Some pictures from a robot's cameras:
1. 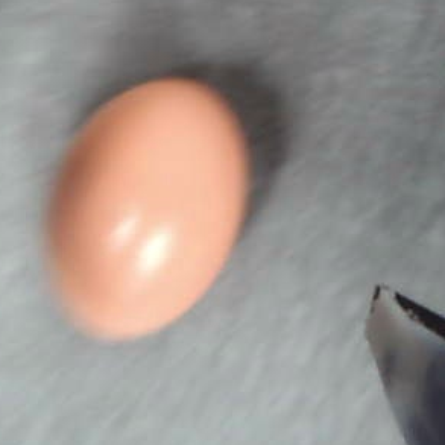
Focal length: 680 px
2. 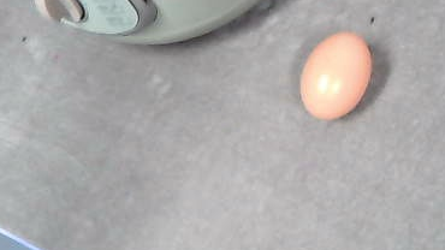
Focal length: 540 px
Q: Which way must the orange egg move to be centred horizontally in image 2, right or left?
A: Left.
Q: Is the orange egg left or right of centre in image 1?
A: Left.
